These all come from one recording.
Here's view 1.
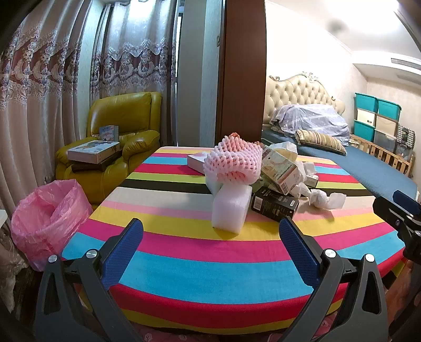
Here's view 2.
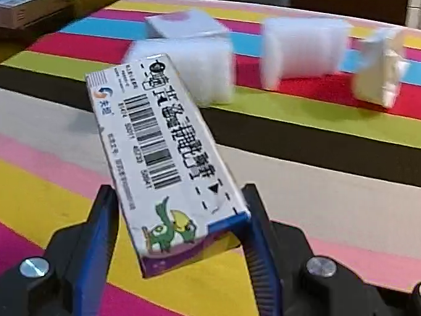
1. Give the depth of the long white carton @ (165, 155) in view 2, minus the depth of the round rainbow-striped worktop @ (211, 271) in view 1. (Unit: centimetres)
-7.8 cm
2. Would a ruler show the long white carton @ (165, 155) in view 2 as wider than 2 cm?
Yep
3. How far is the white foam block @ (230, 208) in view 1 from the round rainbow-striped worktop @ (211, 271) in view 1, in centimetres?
About 9.6 cm
